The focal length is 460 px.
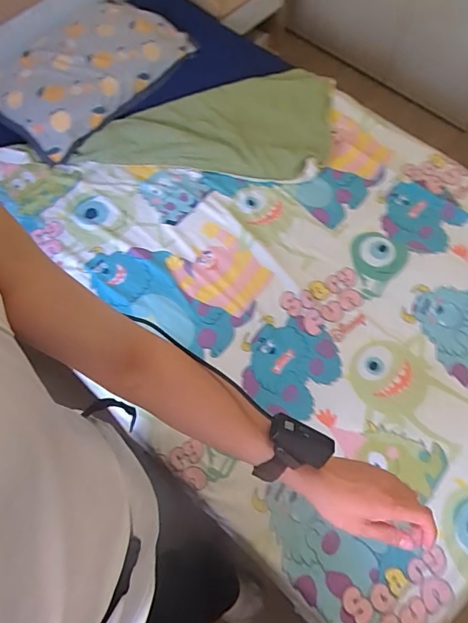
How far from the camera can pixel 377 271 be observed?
4.112ft

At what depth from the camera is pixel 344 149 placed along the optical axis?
1457 mm

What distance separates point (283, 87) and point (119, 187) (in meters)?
0.634

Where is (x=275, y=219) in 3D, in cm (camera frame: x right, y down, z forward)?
(12.1, -27.2, 134.7)

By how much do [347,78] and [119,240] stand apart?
66.74 inches

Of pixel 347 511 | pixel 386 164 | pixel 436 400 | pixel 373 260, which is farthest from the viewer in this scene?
pixel 386 164

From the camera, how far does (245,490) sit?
1053 millimetres

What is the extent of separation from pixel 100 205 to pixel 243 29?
50.10 inches

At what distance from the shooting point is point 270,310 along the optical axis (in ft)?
4.003

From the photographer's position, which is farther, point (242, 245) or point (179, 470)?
point (242, 245)

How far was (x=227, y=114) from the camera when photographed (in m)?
1.478

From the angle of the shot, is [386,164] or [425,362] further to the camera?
[386,164]

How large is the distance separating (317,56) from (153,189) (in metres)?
1.610

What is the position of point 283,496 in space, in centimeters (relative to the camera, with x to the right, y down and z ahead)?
(10.9, 40.3, 102.9)

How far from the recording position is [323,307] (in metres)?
1.223

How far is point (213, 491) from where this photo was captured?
1.050 metres

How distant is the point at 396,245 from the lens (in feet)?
4.245

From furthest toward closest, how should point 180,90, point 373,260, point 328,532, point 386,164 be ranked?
point 180,90, point 386,164, point 373,260, point 328,532

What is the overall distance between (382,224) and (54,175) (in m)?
0.994

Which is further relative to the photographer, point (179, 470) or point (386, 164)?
point (386, 164)

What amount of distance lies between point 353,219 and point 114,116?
2.786 feet

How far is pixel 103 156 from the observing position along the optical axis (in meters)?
1.444

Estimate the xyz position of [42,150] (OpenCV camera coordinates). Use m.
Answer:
(-0.585, -0.494, 1.395)
